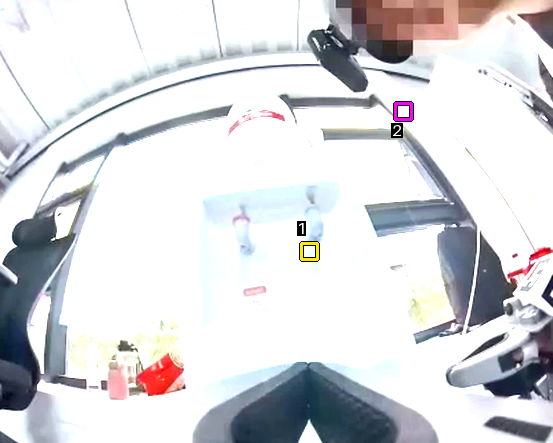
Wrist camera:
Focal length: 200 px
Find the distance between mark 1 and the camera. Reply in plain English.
Around 294 mm.

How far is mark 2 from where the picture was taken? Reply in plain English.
About 1467 mm from the camera.

